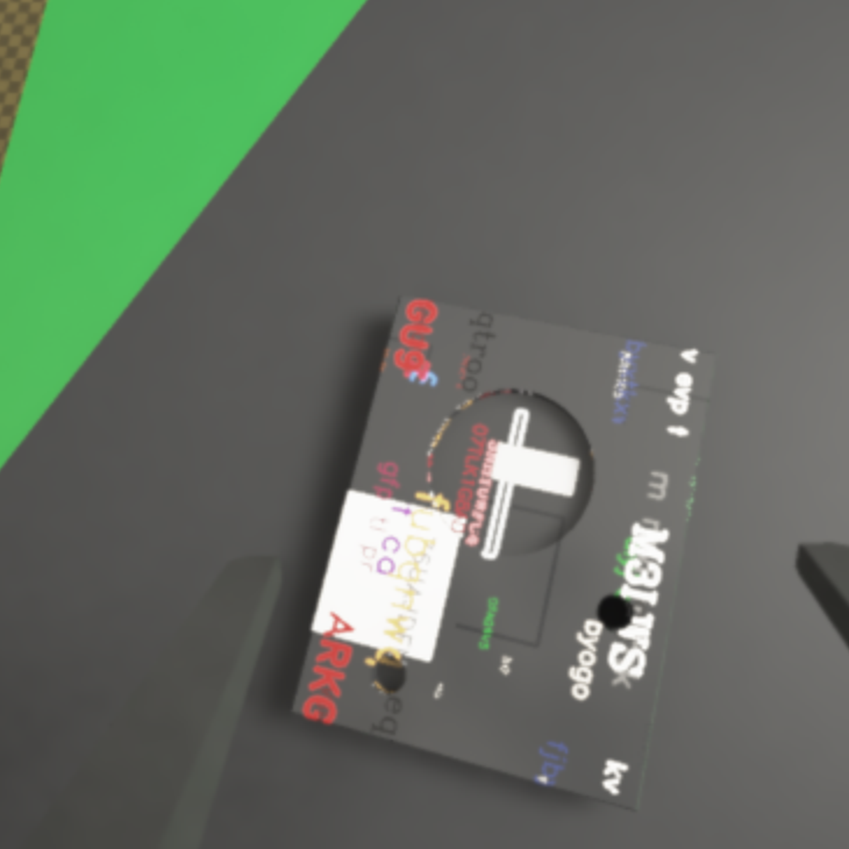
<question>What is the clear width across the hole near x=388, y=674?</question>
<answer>roughly 0.9 centimeters</answer>
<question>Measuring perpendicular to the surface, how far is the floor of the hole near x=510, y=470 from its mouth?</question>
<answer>roughly 0.4 centimeters</answer>
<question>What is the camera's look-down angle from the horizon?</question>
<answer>roughly 76 degrees</answer>
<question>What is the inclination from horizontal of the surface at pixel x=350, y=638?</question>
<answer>roughly 0 degrees</answer>
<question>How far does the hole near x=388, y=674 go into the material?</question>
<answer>roughly 0.6 centimeters</answer>
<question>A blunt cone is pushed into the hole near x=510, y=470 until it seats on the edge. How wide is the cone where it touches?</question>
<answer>roughly 4.2 centimeters</answer>
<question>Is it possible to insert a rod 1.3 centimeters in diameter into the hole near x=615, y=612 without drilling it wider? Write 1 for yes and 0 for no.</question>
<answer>0</answer>
